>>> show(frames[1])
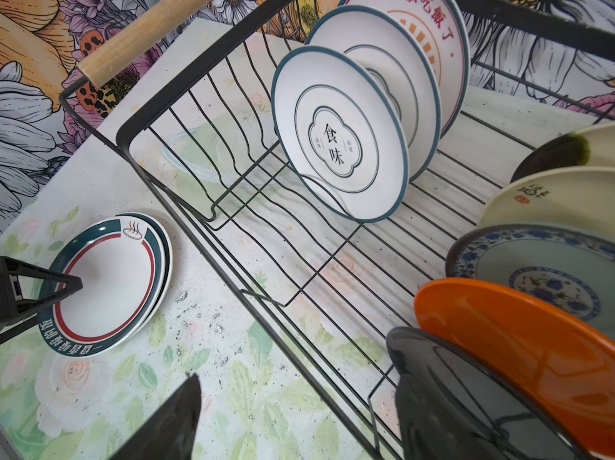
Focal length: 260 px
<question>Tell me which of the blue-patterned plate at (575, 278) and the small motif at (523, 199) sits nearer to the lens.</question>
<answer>The blue-patterned plate</answer>
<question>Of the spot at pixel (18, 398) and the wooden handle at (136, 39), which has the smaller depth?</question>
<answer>The wooden handle at (136, 39)</answer>
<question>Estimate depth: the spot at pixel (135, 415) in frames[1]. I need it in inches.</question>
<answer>Around 11.3 inches</answer>
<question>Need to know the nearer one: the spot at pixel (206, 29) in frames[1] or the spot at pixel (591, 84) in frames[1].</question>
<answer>The spot at pixel (591, 84) in frames[1]</answer>
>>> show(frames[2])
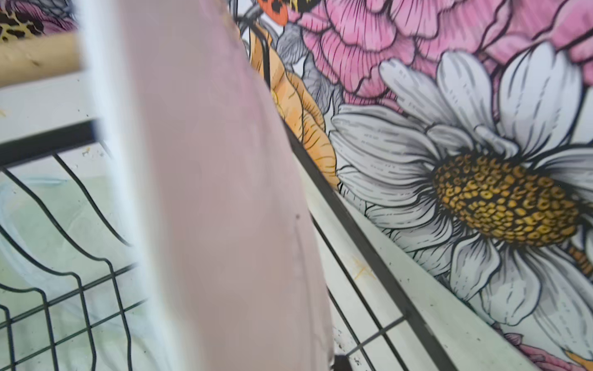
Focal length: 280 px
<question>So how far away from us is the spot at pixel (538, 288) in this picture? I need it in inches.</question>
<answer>Around 8.6 inches</answer>
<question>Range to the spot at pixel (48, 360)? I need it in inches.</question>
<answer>Around 10.2 inches</answer>
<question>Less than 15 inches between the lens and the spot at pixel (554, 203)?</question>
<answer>Yes</answer>
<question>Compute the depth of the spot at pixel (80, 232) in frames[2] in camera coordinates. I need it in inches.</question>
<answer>Around 12.9 inches</answer>
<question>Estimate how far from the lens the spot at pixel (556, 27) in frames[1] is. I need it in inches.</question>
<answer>Around 8.6 inches</answer>
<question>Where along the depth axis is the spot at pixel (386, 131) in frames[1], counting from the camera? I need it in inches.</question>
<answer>Around 8.9 inches</answer>
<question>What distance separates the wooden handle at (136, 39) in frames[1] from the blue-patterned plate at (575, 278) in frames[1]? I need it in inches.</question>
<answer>Around 15.0 inches</answer>
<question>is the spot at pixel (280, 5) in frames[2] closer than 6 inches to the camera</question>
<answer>No</answer>
